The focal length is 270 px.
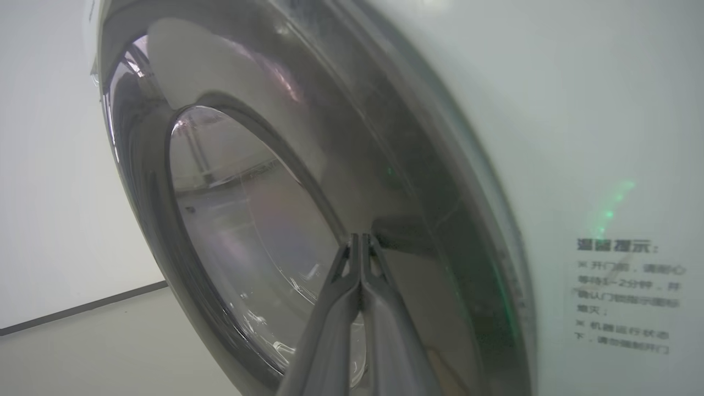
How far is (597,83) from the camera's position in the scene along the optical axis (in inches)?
3.15

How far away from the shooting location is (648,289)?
0.293 ft

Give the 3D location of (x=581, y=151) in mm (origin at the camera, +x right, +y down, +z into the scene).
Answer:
(79, -24, 89)

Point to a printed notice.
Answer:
[626, 297]

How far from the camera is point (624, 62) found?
74mm

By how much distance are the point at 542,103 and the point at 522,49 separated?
19 mm

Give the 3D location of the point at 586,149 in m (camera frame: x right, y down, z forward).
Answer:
(0.080, -0.024, 0.088)

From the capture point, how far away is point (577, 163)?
0.091m

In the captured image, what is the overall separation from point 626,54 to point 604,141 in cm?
2.6

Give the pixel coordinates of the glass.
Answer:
(230, 220)

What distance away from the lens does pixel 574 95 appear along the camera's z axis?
85 mm

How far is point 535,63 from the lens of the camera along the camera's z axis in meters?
0.088

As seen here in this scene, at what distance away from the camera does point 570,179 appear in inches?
3.65

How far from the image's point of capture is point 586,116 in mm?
85
